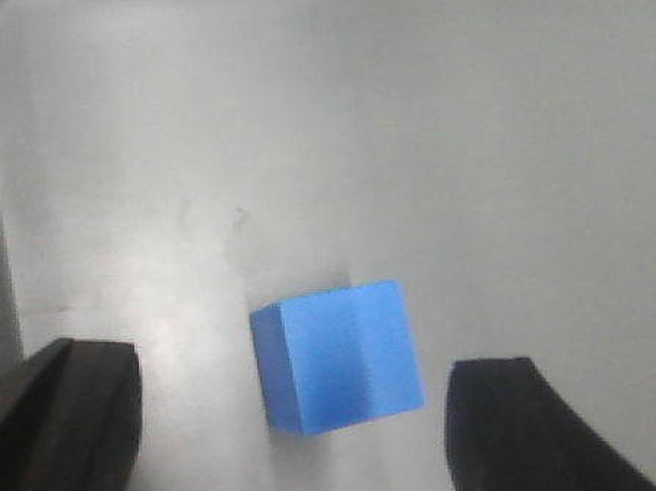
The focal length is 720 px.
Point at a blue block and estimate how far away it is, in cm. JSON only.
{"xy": [336, 357], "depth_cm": 19.7}
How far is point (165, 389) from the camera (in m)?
0.206
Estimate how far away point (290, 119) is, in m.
0.232
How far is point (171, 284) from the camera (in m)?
0.212
